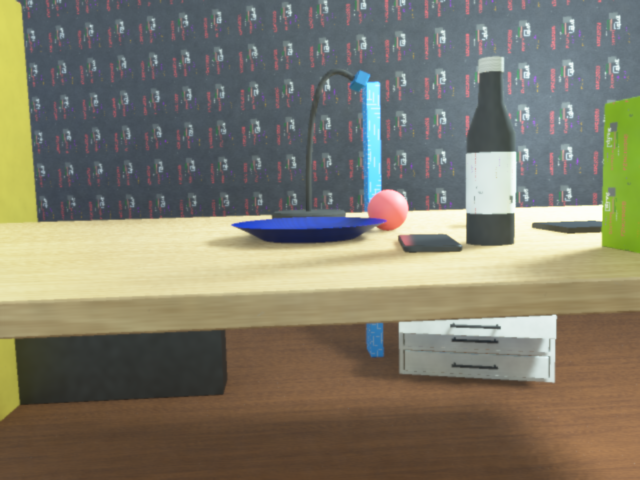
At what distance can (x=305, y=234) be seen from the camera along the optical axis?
30.57 inches

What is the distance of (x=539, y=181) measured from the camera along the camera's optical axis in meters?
3.864

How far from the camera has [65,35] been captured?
4.600 meters

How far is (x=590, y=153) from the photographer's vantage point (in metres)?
3.771

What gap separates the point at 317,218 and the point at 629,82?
11.342 ft

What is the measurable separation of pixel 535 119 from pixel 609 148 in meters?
3.406

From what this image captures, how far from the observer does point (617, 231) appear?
662 millimetres

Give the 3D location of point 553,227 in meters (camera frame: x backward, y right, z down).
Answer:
(-0.883, 0.352, -0.019)

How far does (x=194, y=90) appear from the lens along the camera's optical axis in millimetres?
4386

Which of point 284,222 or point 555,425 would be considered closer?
point 284,222

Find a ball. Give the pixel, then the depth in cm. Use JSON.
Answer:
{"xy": [388, 209], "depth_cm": 93.0}

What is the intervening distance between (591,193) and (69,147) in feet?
12.807

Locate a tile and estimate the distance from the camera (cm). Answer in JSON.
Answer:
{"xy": [570, 226], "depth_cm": 85.8}

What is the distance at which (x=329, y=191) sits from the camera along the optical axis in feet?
13.834

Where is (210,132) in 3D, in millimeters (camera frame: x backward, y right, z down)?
(-4391, -822, -807)

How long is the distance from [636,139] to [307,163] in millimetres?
744

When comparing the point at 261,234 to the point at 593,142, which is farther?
the point at 593,142

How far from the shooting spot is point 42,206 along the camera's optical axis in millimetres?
4820

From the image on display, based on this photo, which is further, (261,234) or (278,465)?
(278,465)
